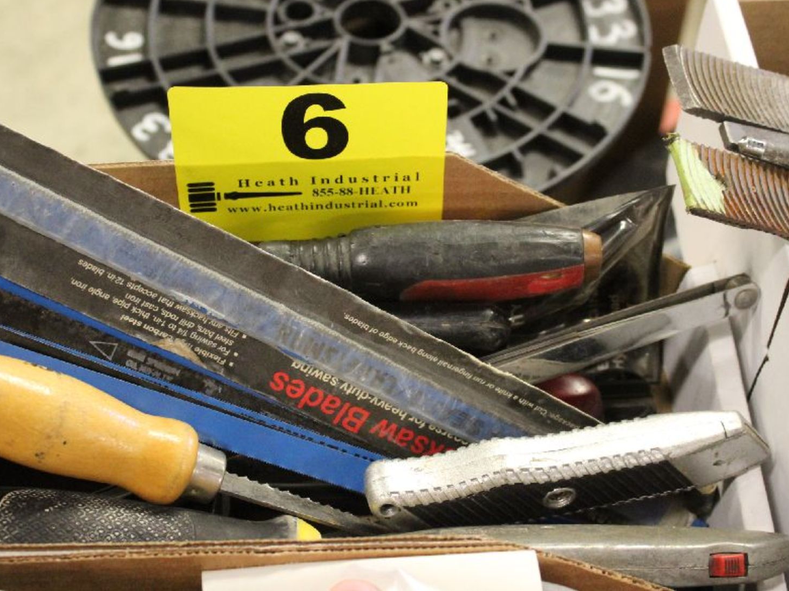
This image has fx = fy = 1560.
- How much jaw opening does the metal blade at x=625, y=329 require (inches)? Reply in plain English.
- The estimated width of the metal blade at x=625, y=329 is 0.5 in.
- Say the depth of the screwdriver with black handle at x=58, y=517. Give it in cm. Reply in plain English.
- The estimated depth of the screwdriver with black handle at x=58, y=517 from the camera is 47.5 cm.
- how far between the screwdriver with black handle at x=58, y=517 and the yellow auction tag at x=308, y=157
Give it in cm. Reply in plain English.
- Measured point to point, the screwdriver with black handle at x=58, y=517 and the yellow auction tag at x=308, y=157 are 14.1 cm apart.
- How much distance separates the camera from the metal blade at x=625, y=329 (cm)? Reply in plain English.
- Looking through the camera, the metal blade at x=625, y=329 is about 52.3 cm away.
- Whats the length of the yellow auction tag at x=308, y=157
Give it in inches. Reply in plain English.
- The real-world length of the yellow auction tag at x=308, y=157 comes to approximately 3.5 in.
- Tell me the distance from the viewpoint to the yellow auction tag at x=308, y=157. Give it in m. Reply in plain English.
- Measured from the camera, the yellow auction tag at x=308, y=157 is 0.517 m away.
